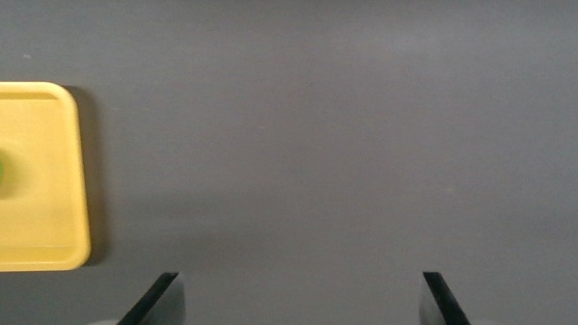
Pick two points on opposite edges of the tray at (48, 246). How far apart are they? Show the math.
True size ≈ 26.8 cm
Edges: (38, 82), (38, 270)
Apparent size = 270 - 82 = 188 px
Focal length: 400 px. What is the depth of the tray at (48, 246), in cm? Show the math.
Depth = focal length · true size / apparent size = 400 · 26.8 / 188 = 57.0 cm
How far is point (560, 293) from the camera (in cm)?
64.3
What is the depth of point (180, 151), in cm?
57.6
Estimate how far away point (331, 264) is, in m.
0.616
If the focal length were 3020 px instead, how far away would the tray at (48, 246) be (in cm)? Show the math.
Depth = focal length · true size / apparent size = 3020 · 26.8 / 188 = 430.5 cm
